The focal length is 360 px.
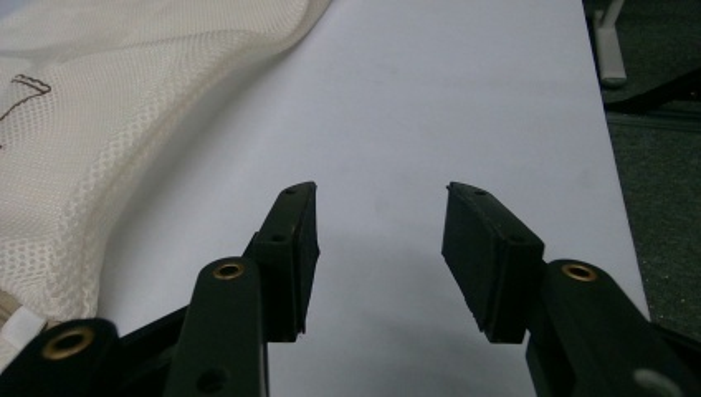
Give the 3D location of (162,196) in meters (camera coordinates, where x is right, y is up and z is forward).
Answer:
(-0.102, 0.001, 0.195)

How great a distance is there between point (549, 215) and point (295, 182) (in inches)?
4.73

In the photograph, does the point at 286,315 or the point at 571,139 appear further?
the point at 571,139

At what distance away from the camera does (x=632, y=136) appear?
1.020 m

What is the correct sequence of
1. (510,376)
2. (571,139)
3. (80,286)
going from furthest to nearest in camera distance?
(571,139) → (80,286) → (510,376)

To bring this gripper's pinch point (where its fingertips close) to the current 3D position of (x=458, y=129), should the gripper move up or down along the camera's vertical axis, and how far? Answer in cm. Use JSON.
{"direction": "up", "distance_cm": 4.4}

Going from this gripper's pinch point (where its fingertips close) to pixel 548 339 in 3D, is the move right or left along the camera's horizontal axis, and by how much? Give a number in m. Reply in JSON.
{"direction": "right", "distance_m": 0.028}

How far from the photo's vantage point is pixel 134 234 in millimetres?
181

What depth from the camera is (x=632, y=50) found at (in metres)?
1.269

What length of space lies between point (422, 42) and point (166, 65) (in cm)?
17.0

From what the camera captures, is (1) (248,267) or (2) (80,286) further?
(2) (80,286)

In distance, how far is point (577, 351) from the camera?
0.180ft

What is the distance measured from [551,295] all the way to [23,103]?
345mm

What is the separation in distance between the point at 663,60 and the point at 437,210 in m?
1.544

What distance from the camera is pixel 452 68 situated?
0.756 feet

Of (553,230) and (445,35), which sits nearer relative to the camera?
(553,230)

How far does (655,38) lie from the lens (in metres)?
1.291

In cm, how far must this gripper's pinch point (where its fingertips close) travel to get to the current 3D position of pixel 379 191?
6.4

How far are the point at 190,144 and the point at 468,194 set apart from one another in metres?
0.182

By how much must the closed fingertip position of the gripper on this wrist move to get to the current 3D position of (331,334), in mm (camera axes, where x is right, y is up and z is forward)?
(-16, -45, 23)

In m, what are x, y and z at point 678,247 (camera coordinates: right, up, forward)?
(0.747, -0.112, 0.810)

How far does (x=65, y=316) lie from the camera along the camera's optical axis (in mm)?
138

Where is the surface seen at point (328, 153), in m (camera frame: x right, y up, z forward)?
(-0.012, 0.025, 0.198)

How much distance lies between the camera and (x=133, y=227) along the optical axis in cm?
18.4

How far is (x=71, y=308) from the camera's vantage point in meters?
0.141

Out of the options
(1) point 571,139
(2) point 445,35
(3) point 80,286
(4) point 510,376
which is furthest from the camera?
(2) point 445,35

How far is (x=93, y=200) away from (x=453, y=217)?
0.151m
